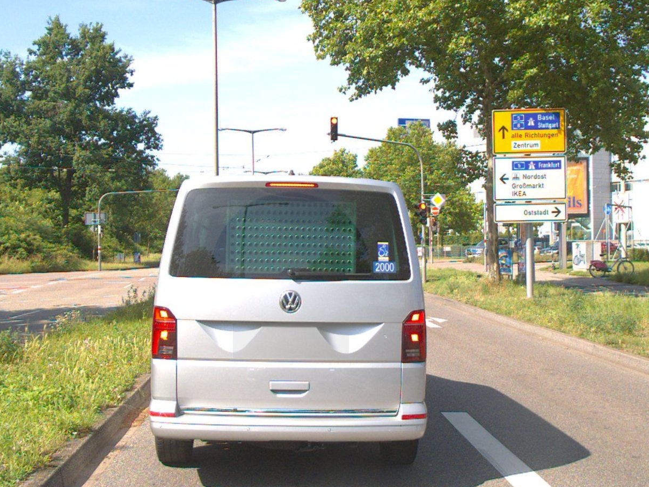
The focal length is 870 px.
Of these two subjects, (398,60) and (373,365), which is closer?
(373,365)

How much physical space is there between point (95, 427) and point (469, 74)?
22.0 metres

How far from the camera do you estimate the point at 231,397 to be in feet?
17.5

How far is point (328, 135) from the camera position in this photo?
31848 millimetres

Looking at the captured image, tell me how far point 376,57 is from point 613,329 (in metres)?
12.1

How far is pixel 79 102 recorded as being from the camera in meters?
78.6

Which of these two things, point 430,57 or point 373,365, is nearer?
point 373,365

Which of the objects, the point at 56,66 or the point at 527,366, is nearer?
the point at 527,366

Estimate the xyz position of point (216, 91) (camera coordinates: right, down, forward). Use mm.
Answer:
(-3949, -5276, 31511)

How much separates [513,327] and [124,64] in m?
67.2

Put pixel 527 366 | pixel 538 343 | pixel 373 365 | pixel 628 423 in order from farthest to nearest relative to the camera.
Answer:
pixel 538 343
pixel 527 366
pixel 628 423
pixel 373 365

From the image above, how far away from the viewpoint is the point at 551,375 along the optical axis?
35.0 feet

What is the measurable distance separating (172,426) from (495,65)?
2623 centimetres

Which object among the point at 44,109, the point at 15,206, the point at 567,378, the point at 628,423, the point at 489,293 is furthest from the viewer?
the point at 44,109

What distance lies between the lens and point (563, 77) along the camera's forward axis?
25725mm

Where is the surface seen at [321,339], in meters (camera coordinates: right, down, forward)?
(-0.02, 0.57, 5.40)

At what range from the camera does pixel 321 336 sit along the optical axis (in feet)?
17.7

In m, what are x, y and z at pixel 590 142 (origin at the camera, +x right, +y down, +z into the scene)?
(8.33, -3.02, 27.34)

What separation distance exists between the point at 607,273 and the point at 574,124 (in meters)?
11.5

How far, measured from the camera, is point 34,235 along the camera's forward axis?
58099 mm

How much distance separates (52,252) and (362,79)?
41.0m

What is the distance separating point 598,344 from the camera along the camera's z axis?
13035mm

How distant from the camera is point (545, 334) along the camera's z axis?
1541 centimetres
